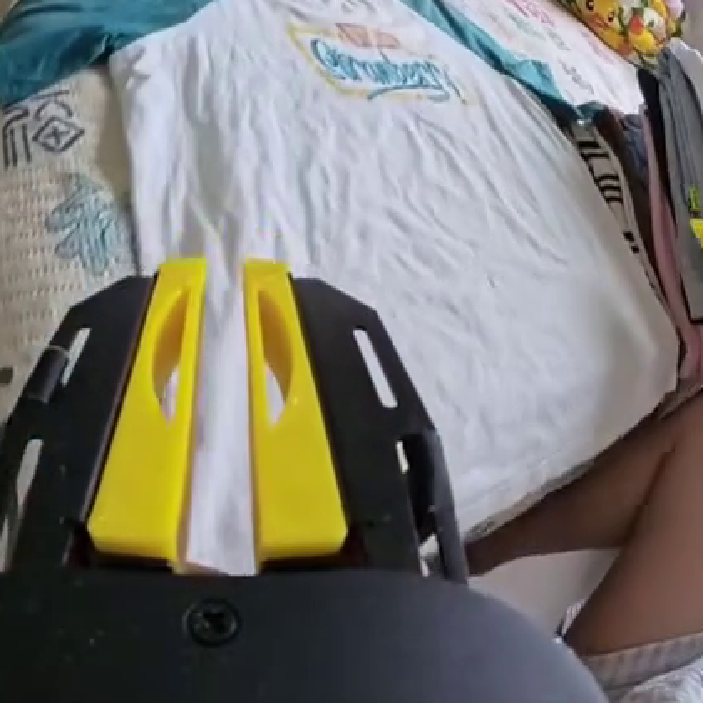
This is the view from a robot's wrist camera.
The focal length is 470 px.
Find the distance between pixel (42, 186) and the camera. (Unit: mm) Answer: Approximately 228 mm.
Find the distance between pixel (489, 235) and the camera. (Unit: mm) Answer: Approximately 379 mm.
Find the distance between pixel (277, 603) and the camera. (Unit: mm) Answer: Approximately 55 mm.
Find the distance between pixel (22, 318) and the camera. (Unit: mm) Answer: Approximately 201 mm.
